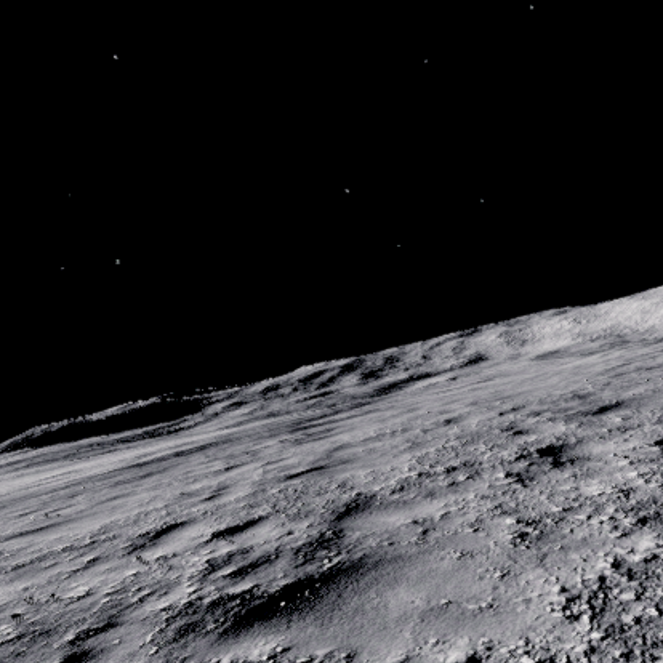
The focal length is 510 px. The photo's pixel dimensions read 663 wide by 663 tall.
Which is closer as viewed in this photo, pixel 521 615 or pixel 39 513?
pixel 521 615

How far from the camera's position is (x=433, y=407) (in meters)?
12.7

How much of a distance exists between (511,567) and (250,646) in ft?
4.95

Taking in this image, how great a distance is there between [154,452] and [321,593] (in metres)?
19.4

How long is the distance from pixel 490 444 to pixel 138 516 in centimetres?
461

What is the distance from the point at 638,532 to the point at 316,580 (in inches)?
74.5

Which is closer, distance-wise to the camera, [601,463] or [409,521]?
[409,521]

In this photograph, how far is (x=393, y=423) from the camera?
435 inches

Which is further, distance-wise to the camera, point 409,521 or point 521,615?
point 409,521

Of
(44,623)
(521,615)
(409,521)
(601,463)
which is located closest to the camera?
(521,615)

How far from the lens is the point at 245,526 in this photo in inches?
192

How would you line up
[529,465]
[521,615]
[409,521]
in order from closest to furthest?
[521,615], [409,521], [529,465]

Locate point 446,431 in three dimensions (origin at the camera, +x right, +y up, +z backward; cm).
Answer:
(173, -164, -827)

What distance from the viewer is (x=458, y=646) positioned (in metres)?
2.28

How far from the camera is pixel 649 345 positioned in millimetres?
20459

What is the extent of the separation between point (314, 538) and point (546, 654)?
2215 mm

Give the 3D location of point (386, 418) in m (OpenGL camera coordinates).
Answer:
(1.23, -2.20, -12.45)

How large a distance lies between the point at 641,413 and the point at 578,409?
1272 millimetres

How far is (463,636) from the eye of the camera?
235cm

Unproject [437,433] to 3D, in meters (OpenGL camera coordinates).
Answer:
(1.61, -1.67, -8.27)

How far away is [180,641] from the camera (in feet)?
8.85

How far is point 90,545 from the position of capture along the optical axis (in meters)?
5.30

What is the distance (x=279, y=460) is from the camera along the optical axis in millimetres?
8992
